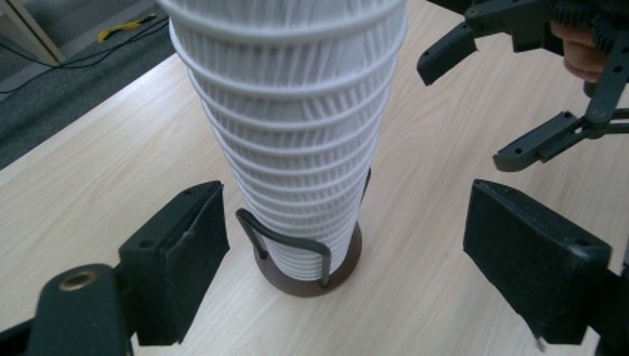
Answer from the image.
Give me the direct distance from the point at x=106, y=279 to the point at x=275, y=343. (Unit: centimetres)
25.7

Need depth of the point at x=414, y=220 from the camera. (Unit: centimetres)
34.6

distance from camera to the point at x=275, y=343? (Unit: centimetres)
28.4

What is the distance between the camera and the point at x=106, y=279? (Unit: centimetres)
6.1

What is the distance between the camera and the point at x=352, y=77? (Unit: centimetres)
10.4

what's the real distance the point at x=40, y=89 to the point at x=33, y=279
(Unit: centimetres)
135.2

